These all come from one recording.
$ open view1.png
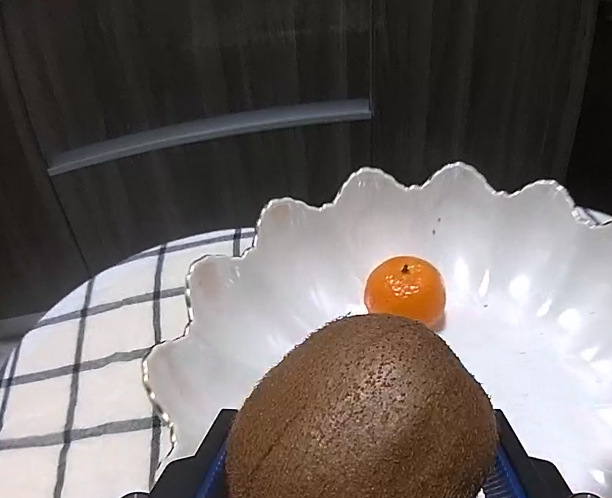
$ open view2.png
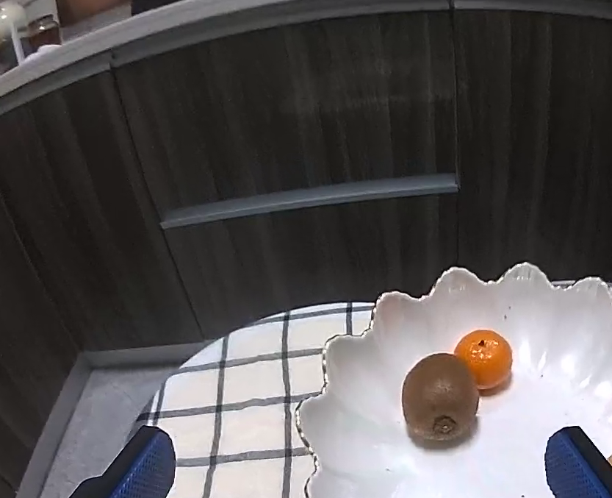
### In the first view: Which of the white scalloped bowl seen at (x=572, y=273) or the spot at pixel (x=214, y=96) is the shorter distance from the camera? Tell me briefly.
The white scalloped bowl seen at (x=572, y=273), by the look of it.

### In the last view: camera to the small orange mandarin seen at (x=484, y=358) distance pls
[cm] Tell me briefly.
Maybe 31.2 cm.

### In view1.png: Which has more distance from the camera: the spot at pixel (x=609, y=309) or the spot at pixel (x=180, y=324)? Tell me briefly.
The spot at pixel (x=180, y=324) is further.

